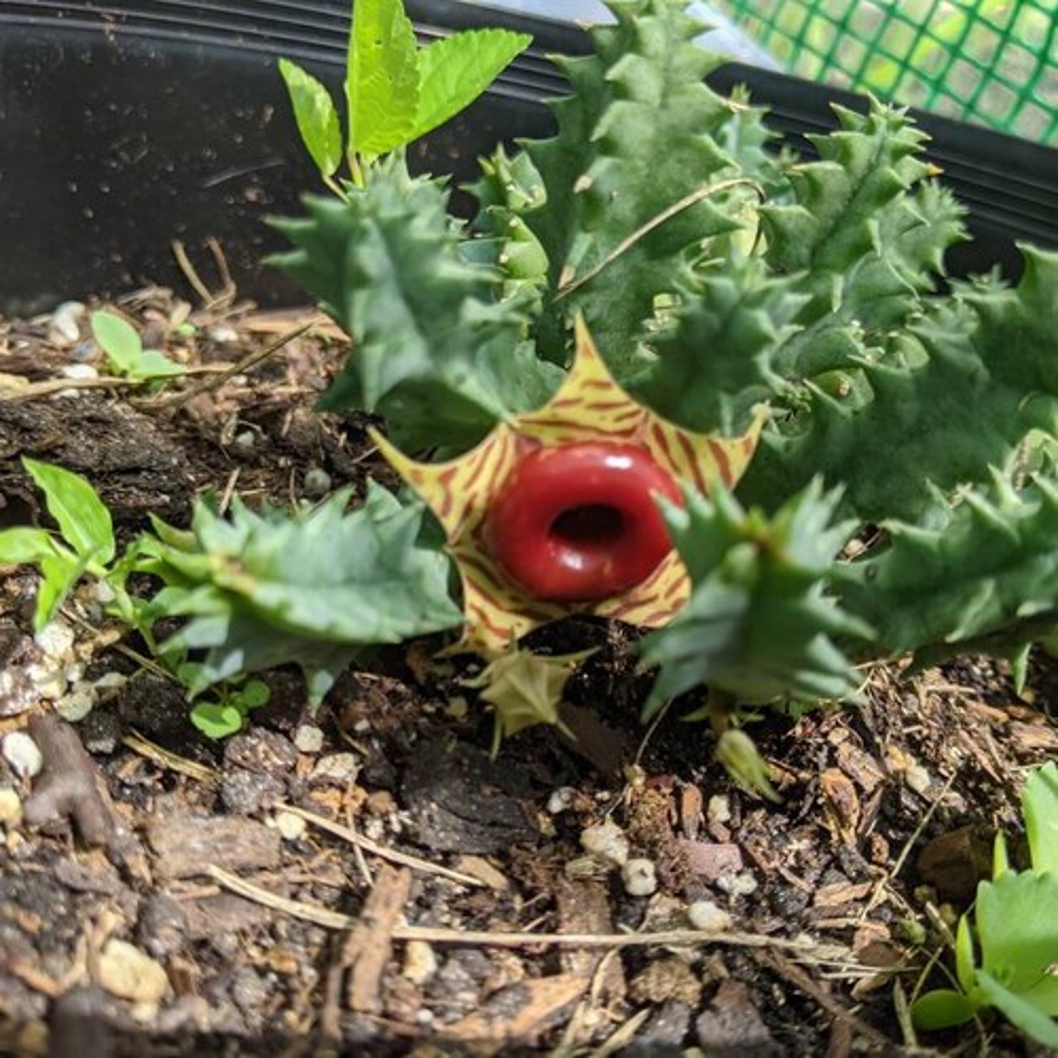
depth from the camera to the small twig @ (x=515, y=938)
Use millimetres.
242
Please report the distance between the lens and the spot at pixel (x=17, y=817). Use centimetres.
24.0
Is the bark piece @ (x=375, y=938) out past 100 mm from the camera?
Yes
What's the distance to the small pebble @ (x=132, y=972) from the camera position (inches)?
8.9
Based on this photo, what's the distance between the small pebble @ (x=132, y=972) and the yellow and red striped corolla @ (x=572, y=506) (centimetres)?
6.6
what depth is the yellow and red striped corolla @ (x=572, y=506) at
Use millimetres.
233
